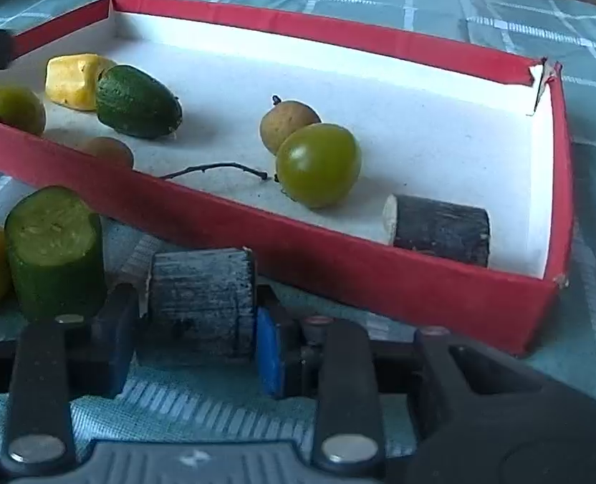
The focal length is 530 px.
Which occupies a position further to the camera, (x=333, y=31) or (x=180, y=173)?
(x=333, y=31)

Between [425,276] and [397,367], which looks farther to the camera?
[425,276]

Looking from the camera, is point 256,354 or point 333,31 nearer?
point 256,354

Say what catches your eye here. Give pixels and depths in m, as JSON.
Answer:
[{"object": "cucumber chunk", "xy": [53, 253], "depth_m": 0.150}, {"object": "dark sugarcane-like stub", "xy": [206, 294], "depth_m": 0.128}]

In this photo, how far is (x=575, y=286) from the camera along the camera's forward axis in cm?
19.7

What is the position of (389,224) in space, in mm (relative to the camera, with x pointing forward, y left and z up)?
(174, -30, 5)

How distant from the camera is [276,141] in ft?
0.774

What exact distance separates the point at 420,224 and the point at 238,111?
151 millimetres

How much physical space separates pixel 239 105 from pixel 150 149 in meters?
0.062

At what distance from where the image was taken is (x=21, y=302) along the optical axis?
0.158m

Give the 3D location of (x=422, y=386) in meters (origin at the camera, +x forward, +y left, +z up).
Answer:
(0.084, -0.021, -0.024)

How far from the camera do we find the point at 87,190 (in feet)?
0.659

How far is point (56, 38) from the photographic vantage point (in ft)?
1.039

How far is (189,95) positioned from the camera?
0.295m

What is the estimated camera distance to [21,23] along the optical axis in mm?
399

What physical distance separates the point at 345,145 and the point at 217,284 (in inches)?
3.93

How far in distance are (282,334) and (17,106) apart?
0.641 ft

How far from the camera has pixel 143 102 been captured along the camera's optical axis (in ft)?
0.785
